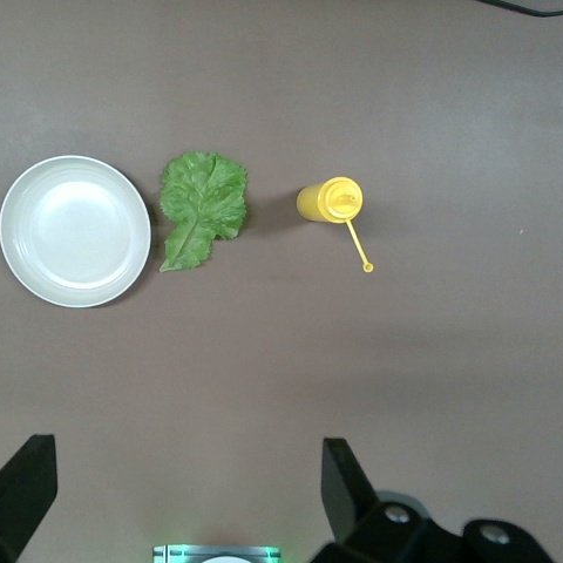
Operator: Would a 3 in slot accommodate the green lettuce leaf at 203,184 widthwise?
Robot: no
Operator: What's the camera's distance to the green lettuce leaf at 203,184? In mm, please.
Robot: 587 mm
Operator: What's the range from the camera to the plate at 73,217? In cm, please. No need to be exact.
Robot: 61 cm
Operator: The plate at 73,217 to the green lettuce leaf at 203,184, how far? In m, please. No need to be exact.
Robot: 0.18 m
